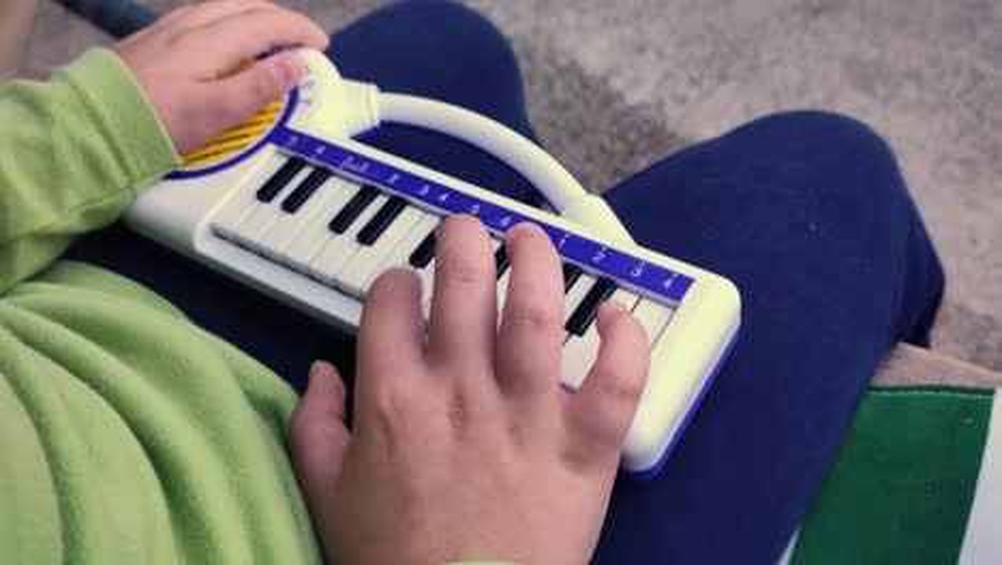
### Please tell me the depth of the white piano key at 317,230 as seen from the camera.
617mm

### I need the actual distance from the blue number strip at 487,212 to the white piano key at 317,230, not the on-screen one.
67mm

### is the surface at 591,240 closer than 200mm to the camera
no

